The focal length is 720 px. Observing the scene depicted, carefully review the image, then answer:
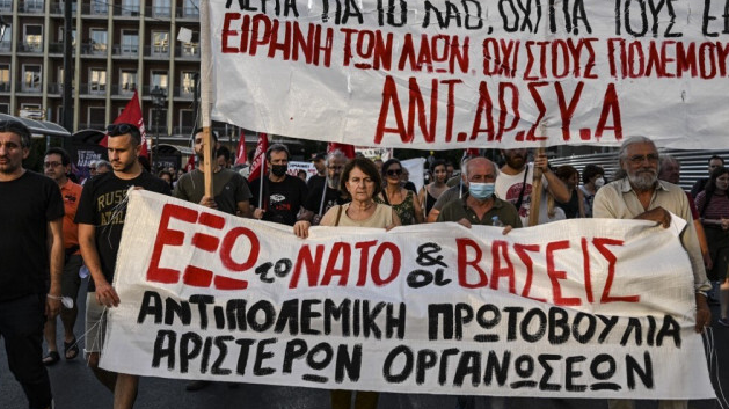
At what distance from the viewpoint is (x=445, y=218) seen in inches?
170

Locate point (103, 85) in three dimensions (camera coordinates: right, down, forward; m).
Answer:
(-20.06, -9.18, 55.42)

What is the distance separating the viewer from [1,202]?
3.88 meters

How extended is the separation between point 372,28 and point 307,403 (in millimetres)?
2584

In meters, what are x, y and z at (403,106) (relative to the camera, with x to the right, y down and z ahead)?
(0.23, -0.58, 4.25)

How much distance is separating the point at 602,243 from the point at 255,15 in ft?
7.67

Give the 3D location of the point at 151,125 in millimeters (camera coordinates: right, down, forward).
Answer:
(-16440, -6076, 55554)

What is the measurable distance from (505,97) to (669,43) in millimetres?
1007

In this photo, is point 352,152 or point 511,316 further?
point 352,152

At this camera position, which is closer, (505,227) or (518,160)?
(505,227)

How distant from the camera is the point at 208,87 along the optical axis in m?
4.17

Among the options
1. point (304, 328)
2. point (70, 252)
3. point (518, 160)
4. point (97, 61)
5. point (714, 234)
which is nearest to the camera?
point (304, 328)

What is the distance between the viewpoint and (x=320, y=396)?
5206 mm

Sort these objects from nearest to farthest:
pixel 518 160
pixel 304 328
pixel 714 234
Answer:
1. pixel 304 328
2. pixel 518 160
3. pixel 714 234

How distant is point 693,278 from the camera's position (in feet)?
12.2

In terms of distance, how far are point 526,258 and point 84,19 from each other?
2250 inches

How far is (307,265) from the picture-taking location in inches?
154

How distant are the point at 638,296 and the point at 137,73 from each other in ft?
183

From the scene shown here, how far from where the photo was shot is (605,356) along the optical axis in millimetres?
3624

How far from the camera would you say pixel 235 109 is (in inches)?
165

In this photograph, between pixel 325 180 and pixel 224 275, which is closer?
pixel 224 275

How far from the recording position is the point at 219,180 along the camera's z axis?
5.76m

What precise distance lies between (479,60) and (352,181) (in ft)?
3.38
